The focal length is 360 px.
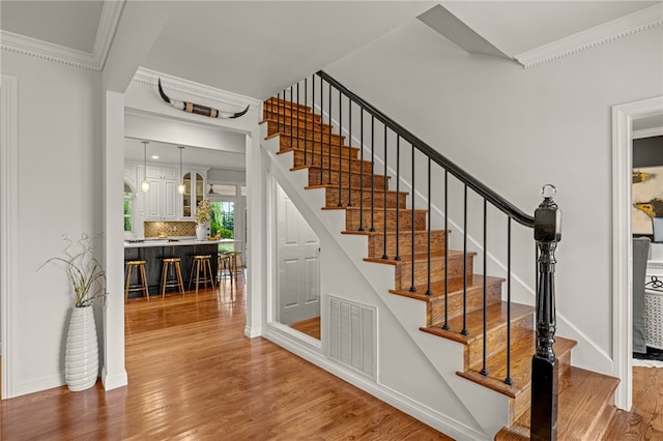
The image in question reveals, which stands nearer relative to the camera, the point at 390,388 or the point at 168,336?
the point at 390,388

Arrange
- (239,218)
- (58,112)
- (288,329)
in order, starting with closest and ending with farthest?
(58,112) < (288,329) < (239,218)

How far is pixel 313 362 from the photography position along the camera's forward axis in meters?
3.26

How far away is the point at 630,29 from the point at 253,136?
3251mm

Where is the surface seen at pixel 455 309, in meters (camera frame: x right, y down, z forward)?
(0.85, 0.61, 2.46)

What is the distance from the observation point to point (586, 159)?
2480mm

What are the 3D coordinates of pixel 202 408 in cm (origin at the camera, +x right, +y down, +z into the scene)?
(-91, 133, 252)

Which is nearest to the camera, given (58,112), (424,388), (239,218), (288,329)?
(424,388)

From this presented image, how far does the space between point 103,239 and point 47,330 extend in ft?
2.61

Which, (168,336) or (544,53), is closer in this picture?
(544,53)

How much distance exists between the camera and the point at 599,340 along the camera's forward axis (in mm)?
2438

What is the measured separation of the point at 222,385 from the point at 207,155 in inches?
237

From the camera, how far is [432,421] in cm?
229

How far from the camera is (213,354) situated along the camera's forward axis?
3.50 m

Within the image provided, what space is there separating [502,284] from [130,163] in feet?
26.9

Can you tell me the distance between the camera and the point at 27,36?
2625mm

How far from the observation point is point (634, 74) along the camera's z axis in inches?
89.7

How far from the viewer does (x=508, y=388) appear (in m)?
1.88

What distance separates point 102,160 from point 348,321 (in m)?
2.47

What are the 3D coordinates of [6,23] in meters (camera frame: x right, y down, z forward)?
(-2.24, -1.36, 2.46)

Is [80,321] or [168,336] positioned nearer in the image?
[80,321]

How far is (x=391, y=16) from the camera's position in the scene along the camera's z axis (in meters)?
2.13

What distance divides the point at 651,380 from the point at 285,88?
13.0ft
